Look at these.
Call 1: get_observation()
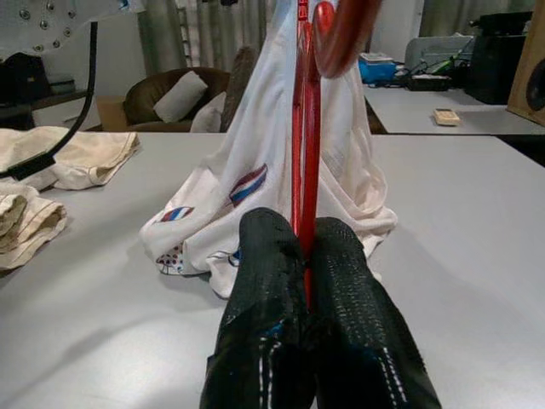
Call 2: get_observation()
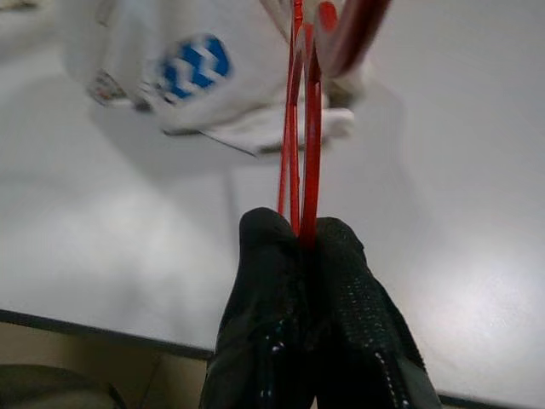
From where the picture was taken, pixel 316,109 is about 8 cm away.
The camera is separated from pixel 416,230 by 20 cm.
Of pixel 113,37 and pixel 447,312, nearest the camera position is pixel 447,312.
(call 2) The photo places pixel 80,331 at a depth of 17 cm.
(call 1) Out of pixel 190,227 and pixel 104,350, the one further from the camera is pixel 190,227.
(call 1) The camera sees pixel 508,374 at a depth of 23 cm.
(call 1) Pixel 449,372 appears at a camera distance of 23 cm.
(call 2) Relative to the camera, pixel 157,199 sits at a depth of 22 cm.
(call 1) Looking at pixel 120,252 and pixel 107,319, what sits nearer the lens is pixel 107,319.
